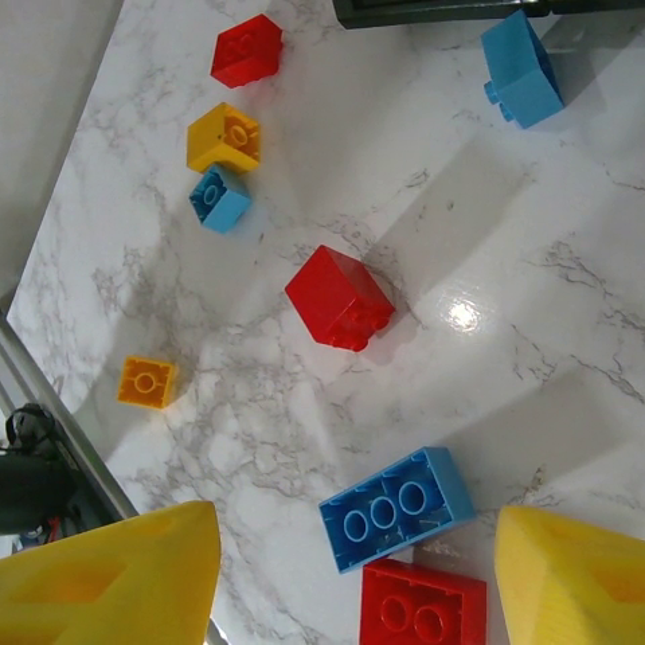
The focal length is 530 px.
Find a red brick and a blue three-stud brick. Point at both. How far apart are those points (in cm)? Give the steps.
Red brick: at (422, 610), depth ≈ 20.4 cm
Blue three-stud brick: at (395, 509), depth ≈ 21.7 cm
Gap in the image plane ≈ 3.6 cm
Depth gap = 21.7 − 20.4 = 1.3 cm
Total distance = √(gap in the image plane² + depth gap²) = √(3.6² + 1.3²) = 3.8 cm
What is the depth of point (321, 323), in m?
0.25
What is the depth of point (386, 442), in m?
0.25
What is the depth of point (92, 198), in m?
0.51
